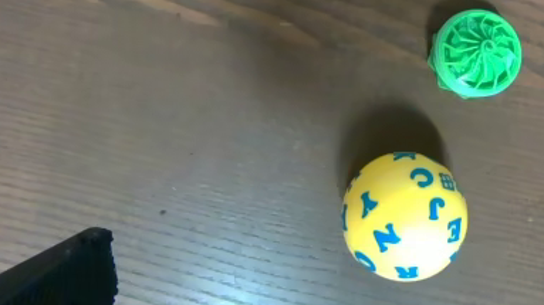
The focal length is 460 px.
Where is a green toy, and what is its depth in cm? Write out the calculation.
Position in the image: (476, 53)
Opposite edges: (429, 57), (521, 49)
Size in pixels = sqrt((521 - 429)^2 + (57 - 49)^2) = 92 px
True size ≈ 5.3 cm
Depth = focal length * true size / size in pixels = 460 * 5.3 / 92 = 26.5 cm
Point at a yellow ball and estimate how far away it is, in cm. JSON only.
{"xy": [406, 217], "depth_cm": 21.7}
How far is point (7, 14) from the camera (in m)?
0.280
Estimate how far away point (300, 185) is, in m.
0.279
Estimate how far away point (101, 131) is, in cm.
27.5
